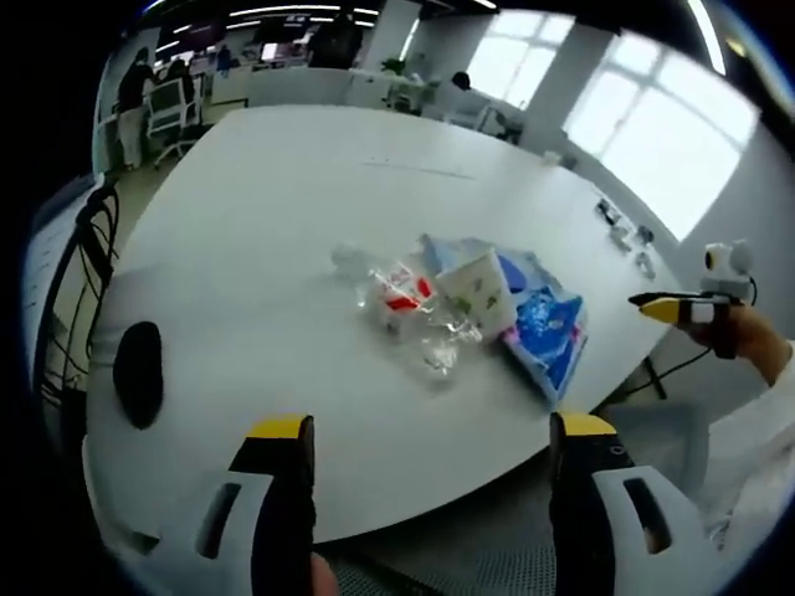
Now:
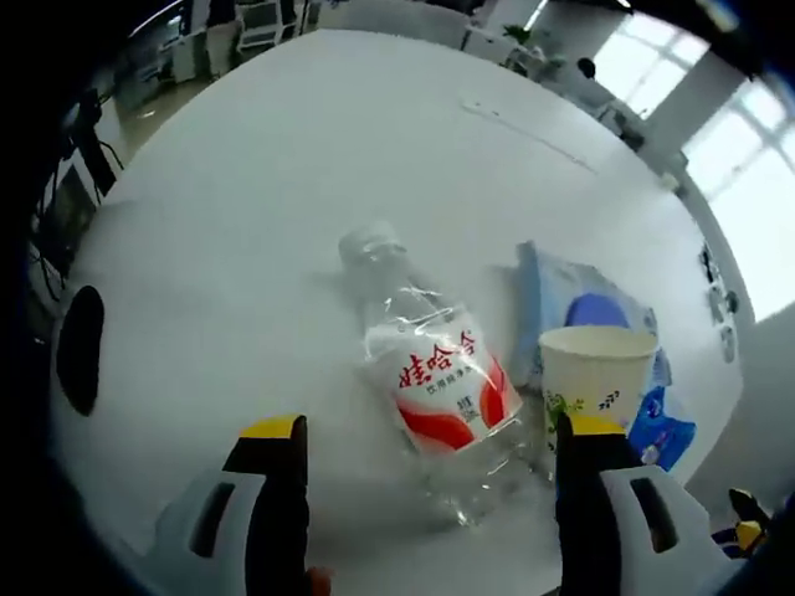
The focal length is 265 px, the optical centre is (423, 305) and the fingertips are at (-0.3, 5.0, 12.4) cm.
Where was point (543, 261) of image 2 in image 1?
[437, 243]
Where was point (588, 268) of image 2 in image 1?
[469, 240]
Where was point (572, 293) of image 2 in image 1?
[462, 257]
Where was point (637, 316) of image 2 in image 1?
[520, 259]
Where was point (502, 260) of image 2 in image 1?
[414, 250]
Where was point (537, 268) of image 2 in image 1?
[433, 248]
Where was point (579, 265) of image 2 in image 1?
[462, 239]
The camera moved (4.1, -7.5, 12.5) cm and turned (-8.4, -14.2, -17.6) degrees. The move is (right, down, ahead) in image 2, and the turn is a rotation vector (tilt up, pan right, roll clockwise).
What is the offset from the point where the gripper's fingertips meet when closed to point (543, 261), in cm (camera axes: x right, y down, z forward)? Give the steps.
Same point in image 1: (437, 243)
Lens distortion: small
Corrected for the turn = (437, 243) rotated by (8.4, 14.2, 17.6) degrees = (533, 215)
Parallax in y = 215 - 261 = -46 px
Pixels from centre = 215 - 305 = -90 px
Depth = (focal length · move down - pixels from centre · move ahead) / parallax = (265 · (-7.5) - (-90) · 12.5) / (-46) = (-1987.5 - (-1125)) / (-46) = -862.5 / (-46) = 18.8 cm
Right of the camera ≈ 9.3 cm
Down from the camera ≈ -3.4 cm
From the fingertips = (right, down, depth) - fingertips = (9.3, -3.4, 18.8) - (-0.3, 5.0, 12.4) = (9.6, -8.4, 6.4) cm
Would the fingertips close on that exact spot? no
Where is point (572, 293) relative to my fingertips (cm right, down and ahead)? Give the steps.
Same point in image 1: (462, 257)
Lens distortion: large, but it mostly cancels out here
Corrected for the turn = (462, 257) rotated by (8.4, 14.2, 17.6) degrees = (556, 237)
Parallax in y = 237 - 293 = -56 px
Pixels from centre = 237 - 305 = -68 px
Depth = (focal length · move down - pixels from centre · move ahead) / parallax = (265 · (-7.5) - (-68) · 12.5) / (-56) = (-1987.5 - (-850)) / (-56) = -1137.5 / (-56) = 20.3 cm
Right of the camera ≈ 12.8 cm
Down from the camera ≈ -1.0 cm
From the fingertips = (right, down, depth) - fingertips = (12.8, -1.0, 20.3) - (-0.3, 5.0, 12.4) = (13.1, -6.0, 7.9) cm
Would the fingertips close on that exact spot? no
